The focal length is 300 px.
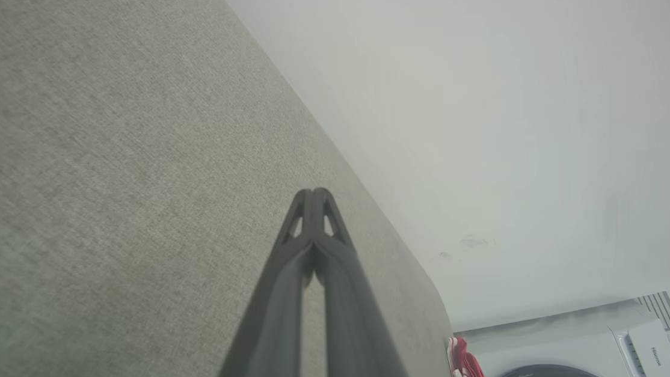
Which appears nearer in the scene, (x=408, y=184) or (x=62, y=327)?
(x=62, y=327)

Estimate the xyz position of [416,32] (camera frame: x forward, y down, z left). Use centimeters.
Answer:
(53.6, -29.5, -15.4)

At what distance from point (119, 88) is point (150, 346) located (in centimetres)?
14.9

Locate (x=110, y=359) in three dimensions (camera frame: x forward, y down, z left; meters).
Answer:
(0.130, 0.079, 0.103)

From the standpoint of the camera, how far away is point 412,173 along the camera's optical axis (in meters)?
0.735

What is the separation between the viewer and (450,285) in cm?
100.2

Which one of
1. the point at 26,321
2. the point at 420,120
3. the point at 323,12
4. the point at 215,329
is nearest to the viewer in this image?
the point at 26,321

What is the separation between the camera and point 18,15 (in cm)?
13.4

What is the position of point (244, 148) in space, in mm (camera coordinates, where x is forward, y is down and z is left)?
(250, -35, 78)

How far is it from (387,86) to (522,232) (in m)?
0.578

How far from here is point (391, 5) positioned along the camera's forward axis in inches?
20.15

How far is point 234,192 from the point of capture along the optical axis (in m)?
0.222

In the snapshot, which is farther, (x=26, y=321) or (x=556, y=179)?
(x=556, y=179)

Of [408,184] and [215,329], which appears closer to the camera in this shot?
[215,329]

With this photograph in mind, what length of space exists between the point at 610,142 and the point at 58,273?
0.913m

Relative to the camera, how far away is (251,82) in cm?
30.4

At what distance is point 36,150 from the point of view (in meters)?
0.127

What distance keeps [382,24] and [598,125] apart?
0.520 meters

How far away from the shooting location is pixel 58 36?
0.490ft

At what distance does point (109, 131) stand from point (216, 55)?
146 millimetres

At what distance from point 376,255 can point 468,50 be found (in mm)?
433

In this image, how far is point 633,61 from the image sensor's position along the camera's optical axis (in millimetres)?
534

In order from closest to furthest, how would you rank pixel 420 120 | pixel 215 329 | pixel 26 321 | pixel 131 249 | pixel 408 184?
pixel 26 321, pixel 131 249, pixel 215 329, pixel 420 120, pixel 408 184
